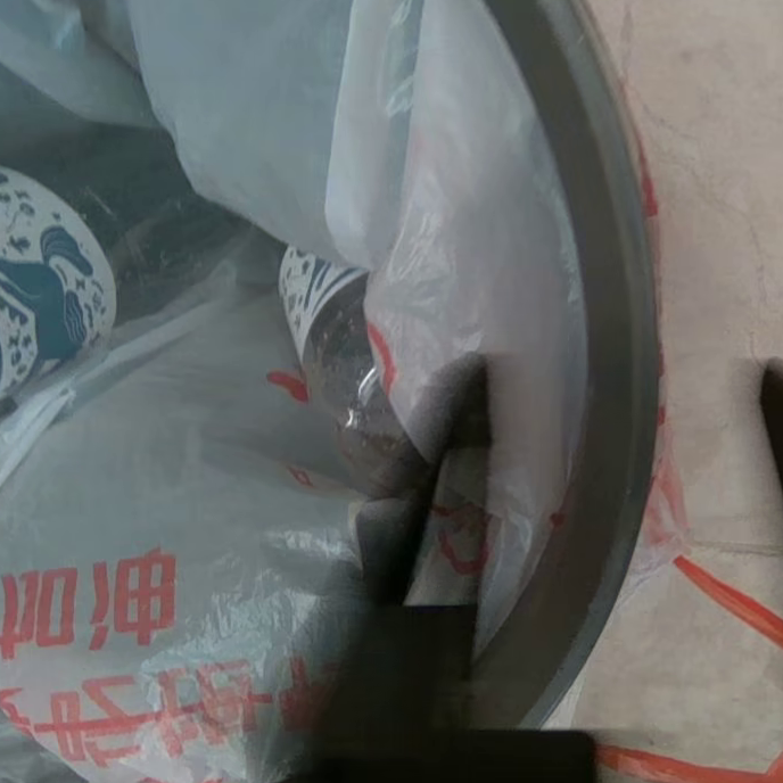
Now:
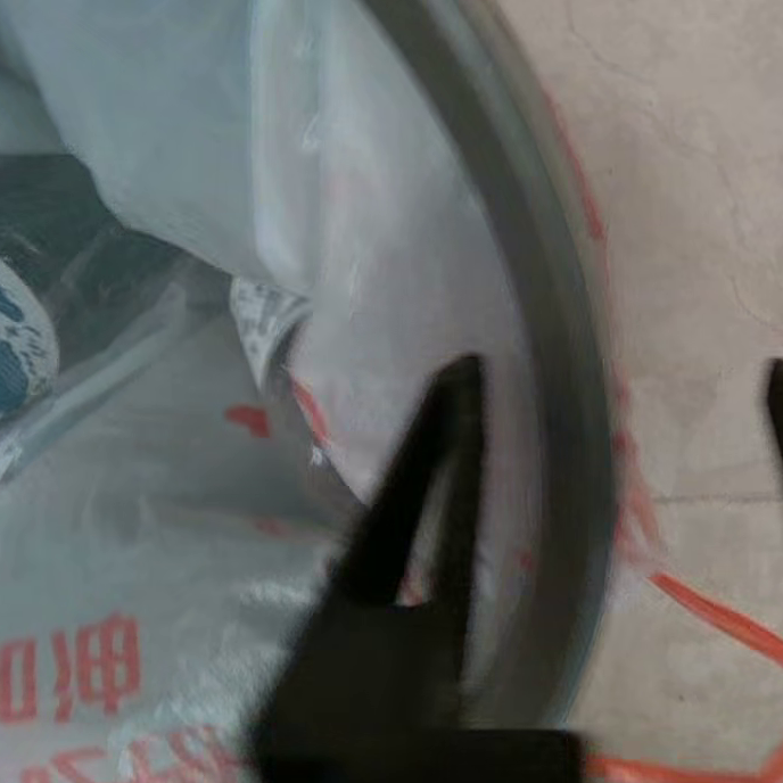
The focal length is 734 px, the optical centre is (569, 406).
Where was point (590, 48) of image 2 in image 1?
[644, 103]
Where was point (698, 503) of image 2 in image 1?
[693, 546]
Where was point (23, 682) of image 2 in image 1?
[58, 606]
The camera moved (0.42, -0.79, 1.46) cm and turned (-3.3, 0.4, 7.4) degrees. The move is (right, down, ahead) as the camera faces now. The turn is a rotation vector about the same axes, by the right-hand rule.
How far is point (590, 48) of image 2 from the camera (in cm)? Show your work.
Same point in image 1: (644, 103)
Lens distortion: small
Without the rotation = (644, 103) rotated by (3.3, -0.4, -7.4) degrees = (597, 45)
Disparity in x = 597 - 590 = 7 px, too small to triangulate
Estimated depth ~ 34.3 cm
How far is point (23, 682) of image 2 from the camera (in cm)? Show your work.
Same point in image 1: (58, 606)
Lens distortion: small
Without the rotation = (58, 606) rotated by (3.3, -0.4, -7.4) degrees = (86, 625)
Disparity in x = 86 - 23 = 63 px
Pixels from centre = 86 - 569 = -483 px
Depth = (focal length * move right - pixels from centre * move ahead) / disparity = (734 * 0.42 - (-483) * 1.46) / 63 = (308.28 - (-705.18)) / 63 = 1013.46 / 63 = 16.1 cm
